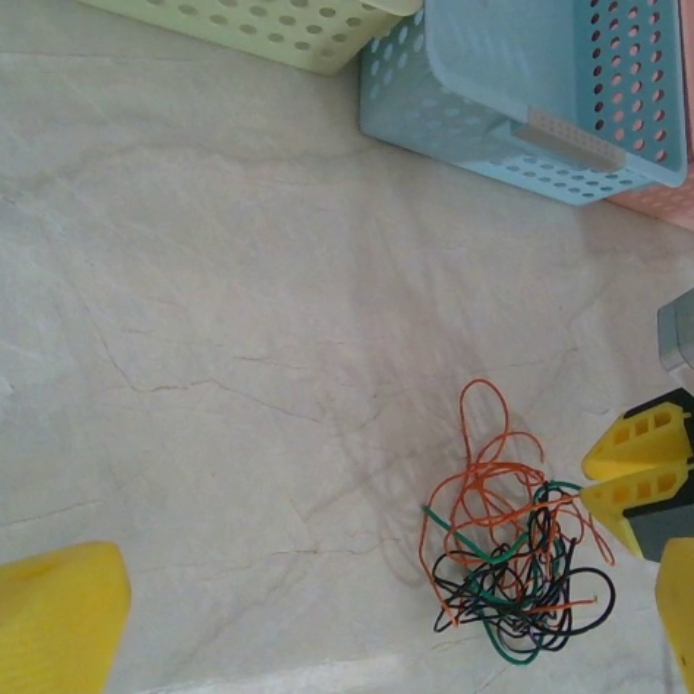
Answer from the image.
Quick sanity check: is the blue basket at pixel (494, 117) closer than 13 centimetres to the end effector tips? (Y/N)
Answer:
N.
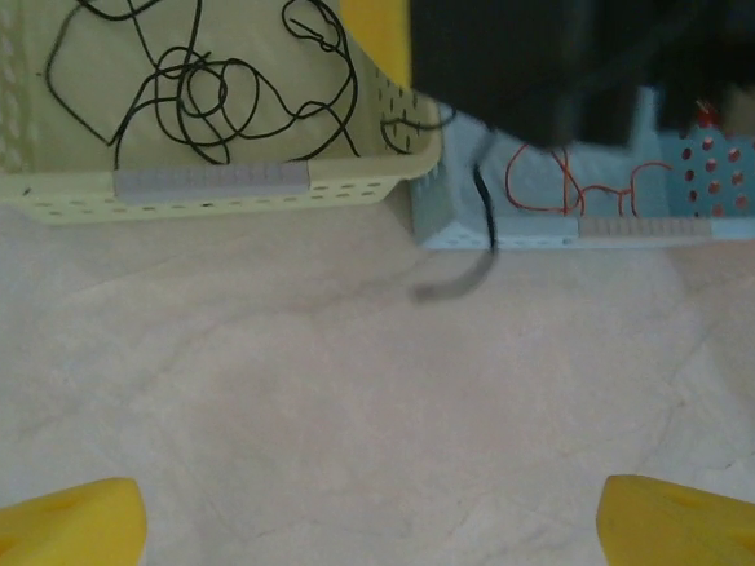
Quick sanity check: is the blue basket at pixel (723, 190) closer than 60 centimetres to the end effector tips? (Y/N)
Answer:
Y.
